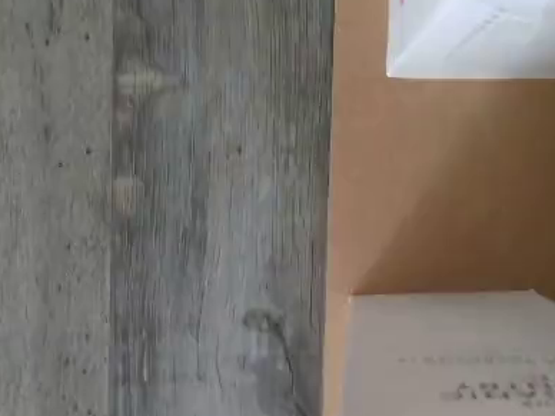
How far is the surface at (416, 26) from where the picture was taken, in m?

0.216

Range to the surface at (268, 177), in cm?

37.7

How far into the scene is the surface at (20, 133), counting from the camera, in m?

0.377

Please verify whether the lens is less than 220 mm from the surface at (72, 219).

no

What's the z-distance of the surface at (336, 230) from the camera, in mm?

306

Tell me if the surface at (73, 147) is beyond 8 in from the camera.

yes

